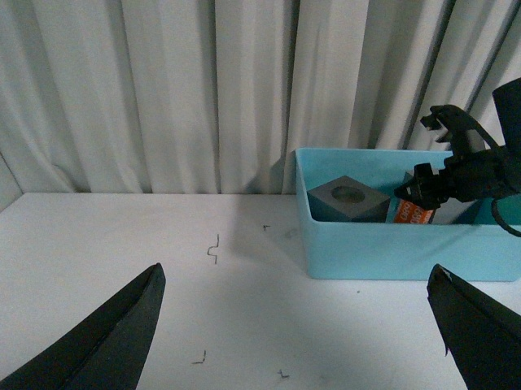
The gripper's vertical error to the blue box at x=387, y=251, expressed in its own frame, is 19.9 centimetres down.
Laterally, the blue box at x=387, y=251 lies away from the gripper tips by 15.7 centimetres right.
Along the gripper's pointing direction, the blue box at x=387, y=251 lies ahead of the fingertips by 25.4 centimetres.
